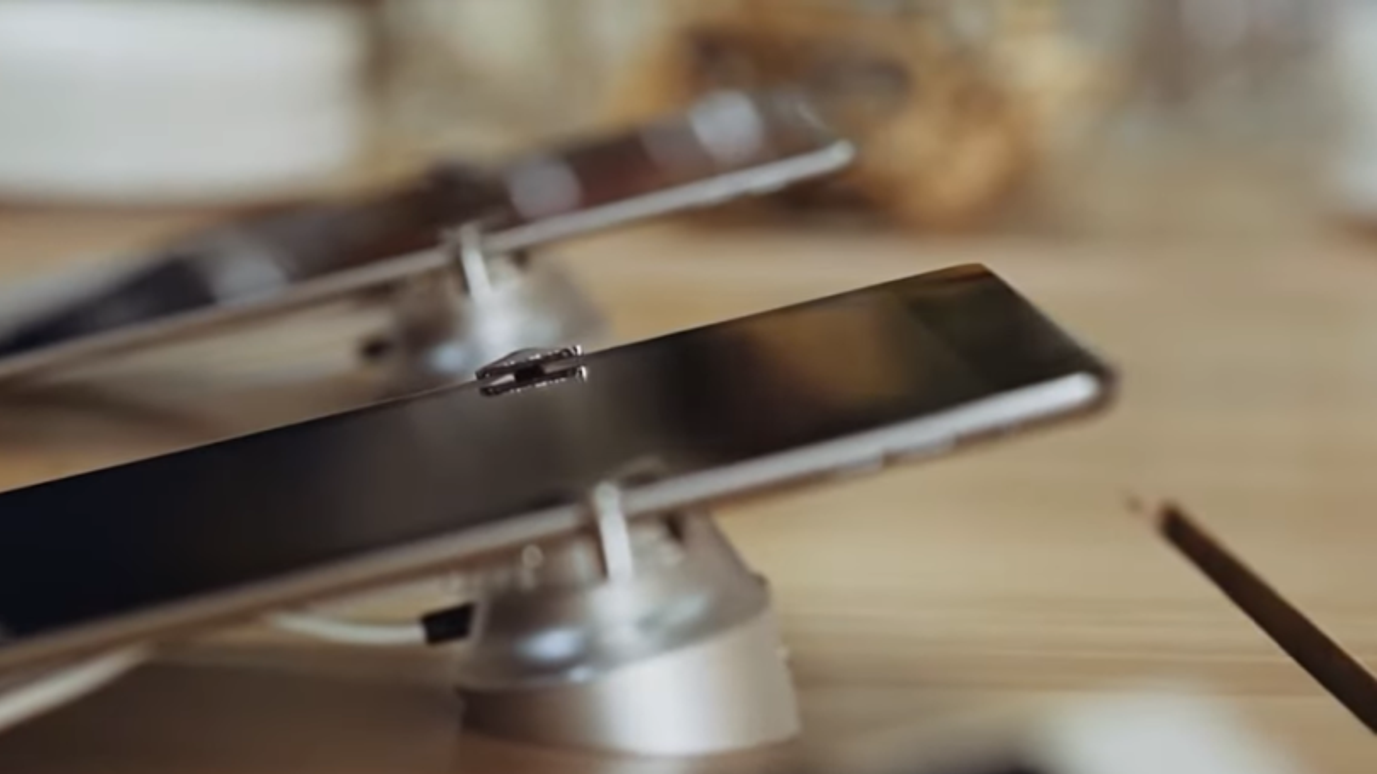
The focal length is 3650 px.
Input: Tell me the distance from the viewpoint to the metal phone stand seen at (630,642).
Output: 43 cm
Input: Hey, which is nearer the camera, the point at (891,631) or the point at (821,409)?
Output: The point at (821,409)
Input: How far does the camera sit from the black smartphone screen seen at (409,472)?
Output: 43 cm
